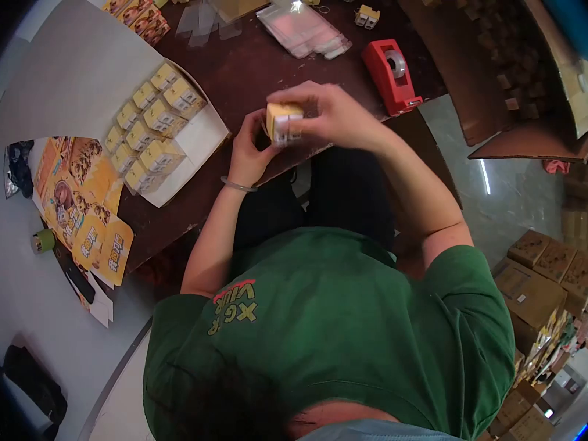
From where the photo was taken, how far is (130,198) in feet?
1.339

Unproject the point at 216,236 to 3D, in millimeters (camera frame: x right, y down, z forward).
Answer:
(-132, 27, 369)

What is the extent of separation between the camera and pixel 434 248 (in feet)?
0.956

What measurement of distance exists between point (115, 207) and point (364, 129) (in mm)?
530

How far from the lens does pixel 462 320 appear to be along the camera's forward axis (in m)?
0.163

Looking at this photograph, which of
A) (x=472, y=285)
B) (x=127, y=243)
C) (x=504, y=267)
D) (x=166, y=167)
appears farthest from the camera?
(x=504, y=267)

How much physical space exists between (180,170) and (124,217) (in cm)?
19.3

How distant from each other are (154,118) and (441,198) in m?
0.478

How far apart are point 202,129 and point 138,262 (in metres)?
0.342

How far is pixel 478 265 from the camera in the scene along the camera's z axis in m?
0.225

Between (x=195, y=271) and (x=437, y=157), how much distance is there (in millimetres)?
714

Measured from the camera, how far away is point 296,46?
34.2 cm

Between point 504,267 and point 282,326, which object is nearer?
point 282,326

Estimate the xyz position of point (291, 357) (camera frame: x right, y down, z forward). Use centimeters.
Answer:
(-0.4, 12.7, 18.2)

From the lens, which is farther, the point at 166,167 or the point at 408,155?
the point at 166,167

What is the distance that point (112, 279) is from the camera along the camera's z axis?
0.446m

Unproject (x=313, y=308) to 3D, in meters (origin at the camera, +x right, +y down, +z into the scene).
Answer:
(0.019, 0.091, 0.221)

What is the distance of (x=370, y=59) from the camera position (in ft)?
1.087

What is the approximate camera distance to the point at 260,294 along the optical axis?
0.243 m

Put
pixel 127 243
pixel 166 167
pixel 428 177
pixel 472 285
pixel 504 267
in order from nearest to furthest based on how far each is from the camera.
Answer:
pixel 472 285, pixel 428 177, pixel 166 167, pixel 127 243, pixel 504 267

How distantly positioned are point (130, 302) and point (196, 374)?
0.827m

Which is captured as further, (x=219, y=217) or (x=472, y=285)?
(x=219, y=217)

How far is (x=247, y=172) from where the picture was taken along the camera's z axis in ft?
1.190
